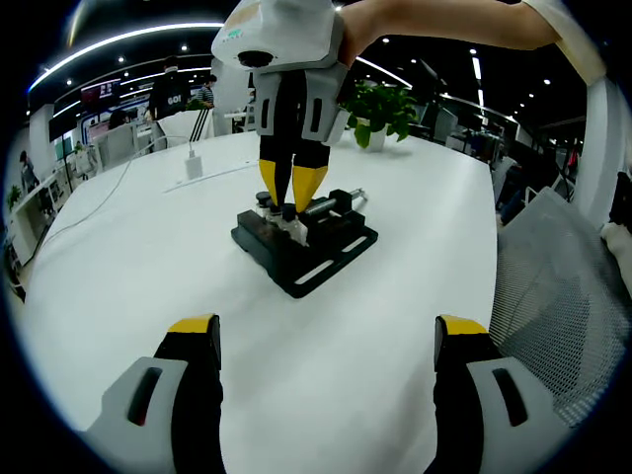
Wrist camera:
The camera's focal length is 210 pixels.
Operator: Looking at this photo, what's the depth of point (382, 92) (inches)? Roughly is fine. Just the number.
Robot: 25
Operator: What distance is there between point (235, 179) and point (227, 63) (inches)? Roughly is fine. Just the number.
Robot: 218
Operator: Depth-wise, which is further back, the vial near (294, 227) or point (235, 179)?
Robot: point (235, 179)
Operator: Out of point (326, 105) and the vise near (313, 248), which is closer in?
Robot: point (326, 105)
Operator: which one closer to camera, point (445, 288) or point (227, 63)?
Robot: point (445, 288)
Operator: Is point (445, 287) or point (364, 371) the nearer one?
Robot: point (364, 371)
